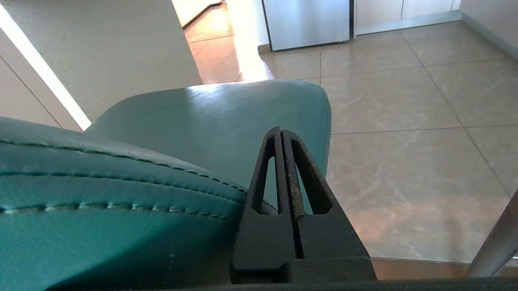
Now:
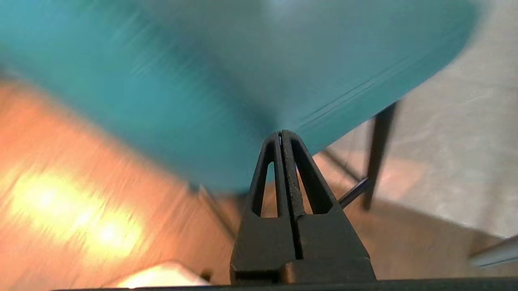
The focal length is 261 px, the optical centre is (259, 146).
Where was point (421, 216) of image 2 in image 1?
[398, 263]
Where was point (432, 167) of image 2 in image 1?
[392, 212]
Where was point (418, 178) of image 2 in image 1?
[383, 226]
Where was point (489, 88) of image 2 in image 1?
[413, 132]
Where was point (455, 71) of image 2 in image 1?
[383, 125]
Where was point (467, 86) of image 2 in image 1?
[396, 135]
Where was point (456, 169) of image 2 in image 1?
[413, 209]
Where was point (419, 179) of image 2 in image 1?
[384, 227]
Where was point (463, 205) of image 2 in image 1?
[430, 242]
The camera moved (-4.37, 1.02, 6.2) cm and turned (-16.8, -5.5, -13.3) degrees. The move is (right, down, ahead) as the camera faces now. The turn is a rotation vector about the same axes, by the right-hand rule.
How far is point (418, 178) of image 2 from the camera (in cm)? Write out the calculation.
In image 1: (383, 226)
Lens distortion: small
Without the rotation = (383, 226) rotated by (16.8, 5.5, 13.3) degrees = (393, 178)
Shift in x = 393 − 418 = -25 px
Pixels from centre = 393 − 259 = 134 px
Depth = (focal length × move right − pixels from centre × move ahead) ÷ shift = (261 × (-4.37) − 134 × 6.2) ÷ (-25) = (-1140.57 − 830.8) ÷ (-25) = -1971.37 ÷ (-25) = 78.9 cm
